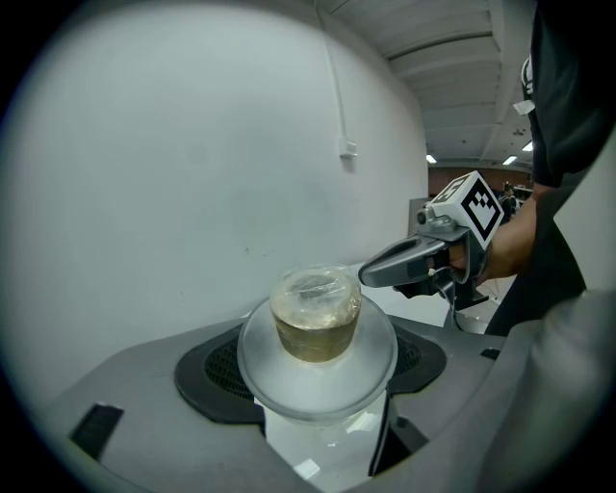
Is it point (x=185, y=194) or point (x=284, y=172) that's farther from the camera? Point (x=284, y=172).
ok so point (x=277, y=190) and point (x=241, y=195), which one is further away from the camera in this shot Point (x=277, y=190) is farther.
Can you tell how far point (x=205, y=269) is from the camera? It's roughly 388 mm from the lens.
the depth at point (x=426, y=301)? Maybe 412 mm.
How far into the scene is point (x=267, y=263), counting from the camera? Approximately 514 mm.
